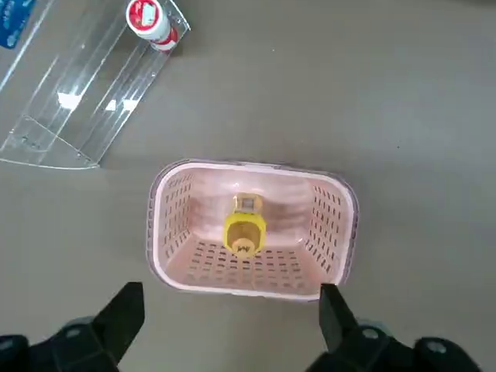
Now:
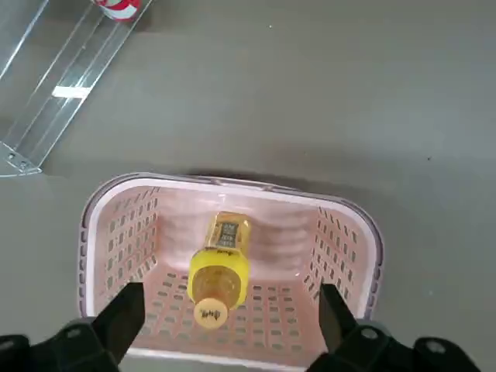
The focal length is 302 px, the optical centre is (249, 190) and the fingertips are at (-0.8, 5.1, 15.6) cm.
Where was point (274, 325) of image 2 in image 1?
[284, 273]
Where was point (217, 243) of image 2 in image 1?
[241, 209]
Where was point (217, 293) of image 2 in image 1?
[246, 235]
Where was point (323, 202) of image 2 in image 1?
[315, 175]
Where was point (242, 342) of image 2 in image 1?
[261, 282]
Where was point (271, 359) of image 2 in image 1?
[283, 291]
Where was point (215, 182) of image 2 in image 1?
[240, 164]
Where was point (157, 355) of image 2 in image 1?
[202, 290]
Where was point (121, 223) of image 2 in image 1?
[171, 198]
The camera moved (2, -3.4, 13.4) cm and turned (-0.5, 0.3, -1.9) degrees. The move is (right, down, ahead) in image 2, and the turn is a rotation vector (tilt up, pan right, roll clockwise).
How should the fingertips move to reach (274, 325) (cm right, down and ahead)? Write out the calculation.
Same point in image 1: (284, 273)
Lens distortion: small
Without the rotation = (284, 273) rotated by (0.5, -0.3, 1.9) degrees = (280, 271)
Shift in y = 271 - 325 = -54 px
Pixels from centre = 271 - 190 = 81 px
Depth = (focal length * move down - pixels from centre * move ahead) / shift = (302 * (-3.4) - 81 * 13.4) / (-54) = (-1026.8 - 1085.4) / (-54) = -2112.2 / (-54) = 39.1 cm
Right of the camera ~ 3.3 cm
Down from the camera ~ 17.7 cm
From the fingertips = (right, down, depth) - fingertips = (3.3, 17.7, 39.1) - (-0.8, 5.1, 15.6) = (4.1, 12.6, 23.5) cm
Is that point where the fingertips would close? no
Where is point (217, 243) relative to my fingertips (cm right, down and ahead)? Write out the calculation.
Same point in image 1: (241, 209)
Lens distortion: small
Without the rotation = (241, 209) rotated by (0.5, -0.3, 1.9) degrees = (239, 206)
Shift in y = 206 - 243 = -37 px
Pixels from centre = 206 - 190 = 16 px
Depth = (focal length * move down - pixels from centre * move ahead) / shift = (302 * (-3.4) - 16 * 13.4) / (-37) = (-1026.8 - 214.4) / (-37) = -1241.2 / (-37) = 33.5 cm
Right of the camera = (x - centre x) * depth / focal length = (217 - 249) * 33.5 / 302 = -3.5 cm
Down from the camera = (y - centre y) * depth / focal length = (243 - 190) * 33.5 / 302 = 5.9 cm
From the fingertips = (right, down, depth) - fingertips = (-3.5, 5.9, 33.5) - (-0.8, 5.1, 15.6) = (-2.7, 0.8, 17.9) cm
Is that point where the fingertips would close? no
